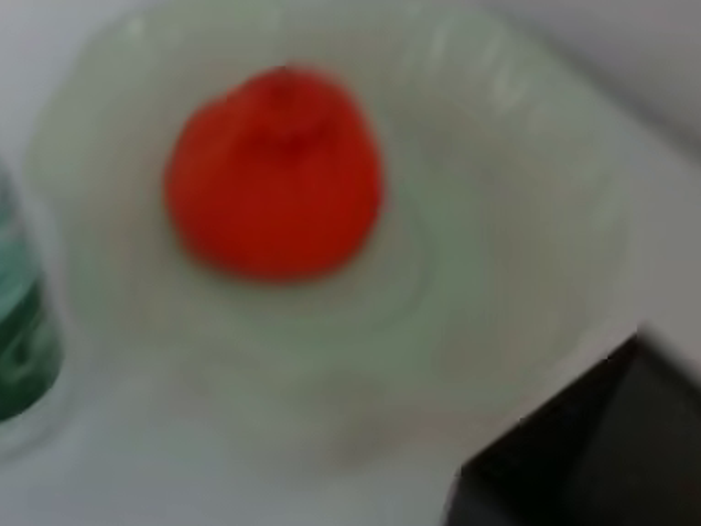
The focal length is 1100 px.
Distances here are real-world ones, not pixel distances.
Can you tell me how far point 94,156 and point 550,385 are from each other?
19.3 centimetres

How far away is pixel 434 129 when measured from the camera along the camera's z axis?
18.56 inches

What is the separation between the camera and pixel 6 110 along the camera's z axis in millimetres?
489

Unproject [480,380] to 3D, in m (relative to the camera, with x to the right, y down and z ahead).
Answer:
(0.049, 0.044, 0.419)

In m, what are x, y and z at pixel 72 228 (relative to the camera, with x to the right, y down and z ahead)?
(-0.096, -0.012, 0.381)

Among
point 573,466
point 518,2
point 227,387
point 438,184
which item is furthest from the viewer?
point 518,2

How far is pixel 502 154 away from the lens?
1.504ft

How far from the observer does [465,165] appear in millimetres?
463

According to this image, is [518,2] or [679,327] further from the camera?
[518,2]

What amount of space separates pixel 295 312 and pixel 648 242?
5.94 inches

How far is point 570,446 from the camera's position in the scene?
1.091 feet

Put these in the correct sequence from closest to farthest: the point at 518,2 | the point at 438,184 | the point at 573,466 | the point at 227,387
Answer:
the point at 573,466
the point at 227,387
the point at 438,184
the point at 518,2

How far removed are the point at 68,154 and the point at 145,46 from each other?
2.56 inches

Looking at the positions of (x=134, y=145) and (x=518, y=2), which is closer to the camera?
(x=134, y=145)

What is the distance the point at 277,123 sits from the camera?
40.4 cm

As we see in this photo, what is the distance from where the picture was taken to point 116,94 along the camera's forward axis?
43.8 cm

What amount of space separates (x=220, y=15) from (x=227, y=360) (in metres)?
0.14

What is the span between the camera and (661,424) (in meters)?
0.32

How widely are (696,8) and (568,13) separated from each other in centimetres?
6.9

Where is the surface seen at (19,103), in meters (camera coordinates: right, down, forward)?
(-0.147, -0.070, 0.492)

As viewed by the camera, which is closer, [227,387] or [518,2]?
[227,387]

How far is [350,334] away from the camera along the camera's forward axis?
16.74 inches

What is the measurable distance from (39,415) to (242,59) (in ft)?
0.57
